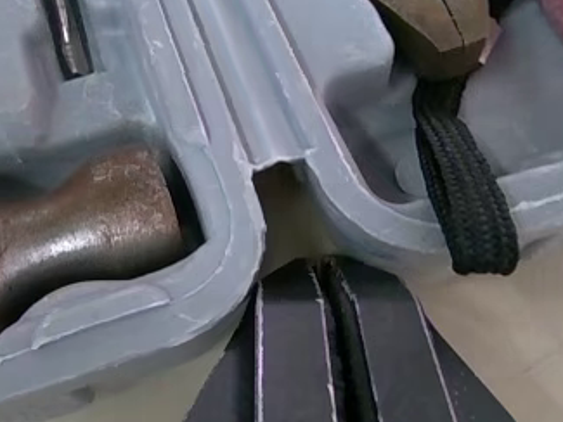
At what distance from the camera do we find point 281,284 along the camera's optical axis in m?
0.087

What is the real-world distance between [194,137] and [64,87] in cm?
2.3

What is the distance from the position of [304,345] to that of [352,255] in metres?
0.021

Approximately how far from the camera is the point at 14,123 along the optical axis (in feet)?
0.311

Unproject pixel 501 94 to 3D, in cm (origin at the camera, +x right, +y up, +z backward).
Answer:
(3.6, 1.9, -11.3)

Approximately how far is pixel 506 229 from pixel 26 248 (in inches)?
2.31

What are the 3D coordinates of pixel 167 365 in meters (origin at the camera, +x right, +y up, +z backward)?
(-0.015, -0.020, -0.084)

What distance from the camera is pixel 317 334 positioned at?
0.077 metres

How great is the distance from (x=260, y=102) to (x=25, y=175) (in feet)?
0.115

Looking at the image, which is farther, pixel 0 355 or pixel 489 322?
pixel 489 322

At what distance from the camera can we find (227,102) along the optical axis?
3.73 inches

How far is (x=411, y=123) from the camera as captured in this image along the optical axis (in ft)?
0.335

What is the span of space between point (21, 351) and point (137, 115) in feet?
0.128

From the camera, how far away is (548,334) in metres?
0.099

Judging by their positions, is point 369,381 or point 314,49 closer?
point 369,381

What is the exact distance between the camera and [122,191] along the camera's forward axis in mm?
86

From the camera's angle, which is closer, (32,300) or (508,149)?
(32,300)

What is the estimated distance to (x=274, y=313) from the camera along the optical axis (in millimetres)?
81

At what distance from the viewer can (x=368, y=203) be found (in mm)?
87

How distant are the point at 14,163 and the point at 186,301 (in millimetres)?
36

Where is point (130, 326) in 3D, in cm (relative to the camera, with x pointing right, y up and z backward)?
(-1.7, -1.3, -7.6)
